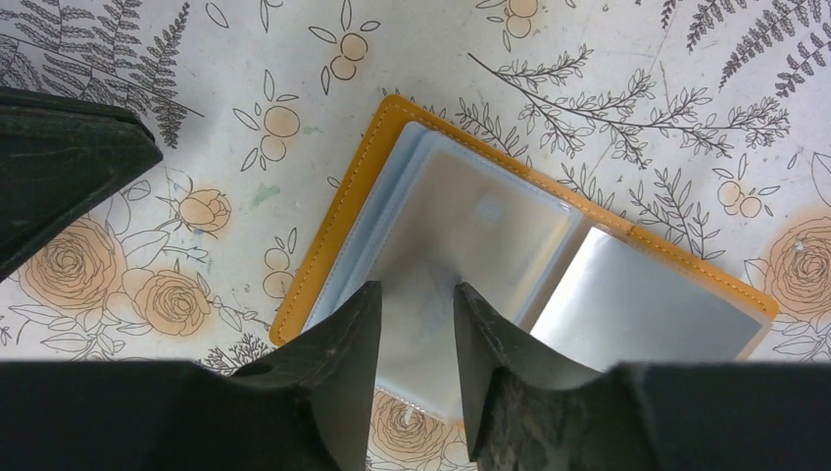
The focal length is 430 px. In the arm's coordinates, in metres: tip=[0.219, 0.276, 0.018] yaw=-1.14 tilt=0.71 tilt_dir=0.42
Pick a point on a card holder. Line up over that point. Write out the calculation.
Card holder: pixel (445, 216)
Where the gripper would land: (417, 286)
Error right in the picture ≈ 0.011 m
Error up in the picture ≈ 0.026 m
Picture right, in the arm's axes = (cos(yaw), sin(yaw)) = (cos(-1.14), sin(-1.14)) = (0.418, -0.909)
Picture up, in the arm's axes = (-sin(yaw), cos(yaw)) = (0.909, 0.418)
Move = error right × picture right + error up × picture up = 0.011 × (0.418, -0.909) + 0.026 × (0.909, 0.418) = (0.028, 0.001) m
Goal = tip + move = (0.219, 0.276) + (0.028, 0.001) = (0.247, 0.277) m
Length of the move = √(0.028² + 0.001²) = 0.028 m
Lined up already (within 0.02 m)? 0.028 ≥ 0.02, so no
